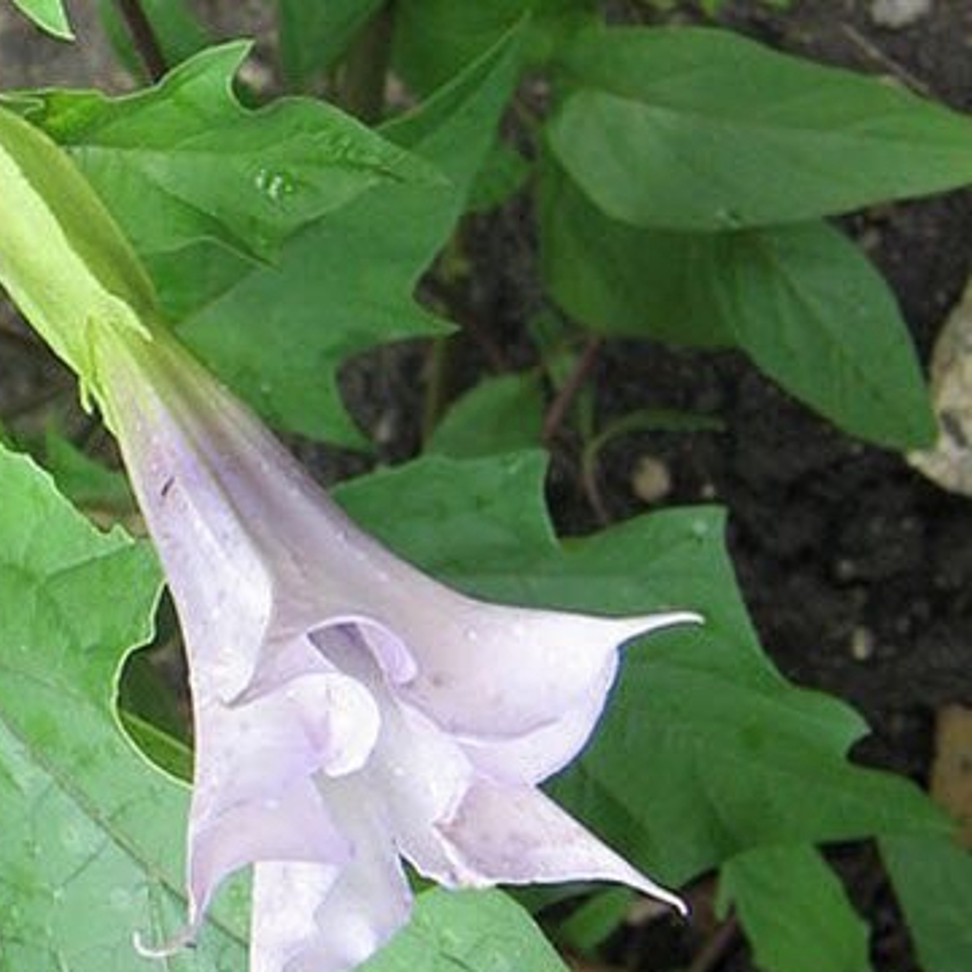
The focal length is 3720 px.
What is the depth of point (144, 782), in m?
0.36
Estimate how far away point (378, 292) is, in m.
0.44
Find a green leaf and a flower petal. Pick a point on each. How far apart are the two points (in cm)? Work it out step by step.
Green leaf: pixel (671, 690), depth ≈ 43.5 cm
Flower petal: pixel (515, 677), depth ≈ 30.5 cm
Difference in the image plane ≈ 3.3 cm
Depth difference = 43.5 - 30.5 = 13.0 cm
Total distance = √(difference in the image plane² + depth difference²) = √(3.3² + 13.0²) = 13.4 cm
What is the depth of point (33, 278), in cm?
34.4
